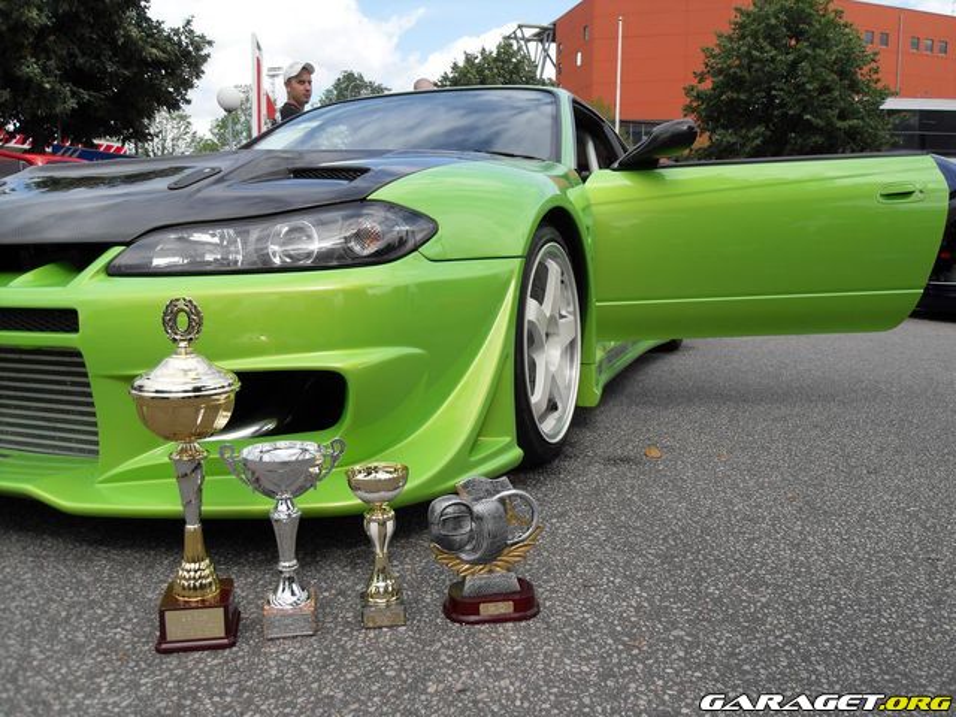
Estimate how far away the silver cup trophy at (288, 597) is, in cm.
104.8
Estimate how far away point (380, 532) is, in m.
1.03
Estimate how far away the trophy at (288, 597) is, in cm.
104.8
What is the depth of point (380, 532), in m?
1.03
